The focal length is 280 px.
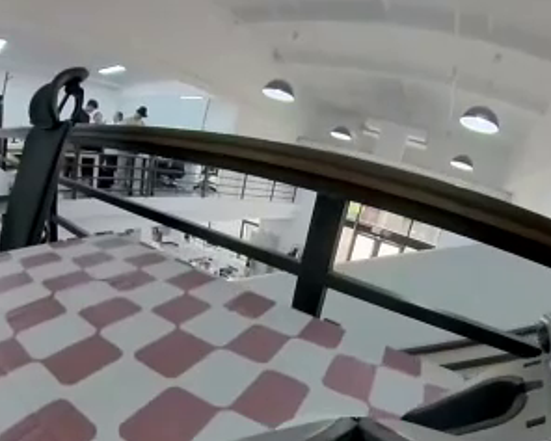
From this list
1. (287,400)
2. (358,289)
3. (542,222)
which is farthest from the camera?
(358,289)

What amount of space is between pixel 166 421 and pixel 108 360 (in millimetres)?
116

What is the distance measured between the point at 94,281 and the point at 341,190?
1.505ft

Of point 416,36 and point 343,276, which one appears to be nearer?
point 343,276

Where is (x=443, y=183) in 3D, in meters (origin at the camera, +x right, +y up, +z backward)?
(0.269, 0.072, -0.411)

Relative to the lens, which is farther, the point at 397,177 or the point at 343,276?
the point at 343,276

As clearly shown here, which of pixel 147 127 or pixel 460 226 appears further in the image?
pixel 147 127

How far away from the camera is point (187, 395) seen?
0.841ft

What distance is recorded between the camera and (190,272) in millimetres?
574

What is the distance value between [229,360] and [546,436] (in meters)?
0.326

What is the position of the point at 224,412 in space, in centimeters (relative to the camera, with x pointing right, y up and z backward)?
(-6.0, -18.2, -24.0)

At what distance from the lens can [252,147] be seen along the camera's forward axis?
0.598 meters

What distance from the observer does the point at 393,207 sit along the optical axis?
0.454 m

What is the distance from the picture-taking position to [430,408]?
0.450ft

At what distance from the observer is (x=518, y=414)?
8.3cm

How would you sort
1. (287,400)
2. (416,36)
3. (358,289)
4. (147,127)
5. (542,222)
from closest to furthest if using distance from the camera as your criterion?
1. (287,400)
2. (542,222)
3. (358,289)
4. (147,127)
5. (416,36)

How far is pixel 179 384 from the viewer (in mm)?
271

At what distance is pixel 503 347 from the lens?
1.185ft

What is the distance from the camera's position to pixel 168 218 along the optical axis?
2.613 feet

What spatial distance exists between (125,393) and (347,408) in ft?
0.771

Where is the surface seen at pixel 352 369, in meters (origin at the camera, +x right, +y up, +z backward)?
(0.097, -0.198, -0.329)

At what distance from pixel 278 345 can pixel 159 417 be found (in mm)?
187

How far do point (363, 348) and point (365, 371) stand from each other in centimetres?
5.5
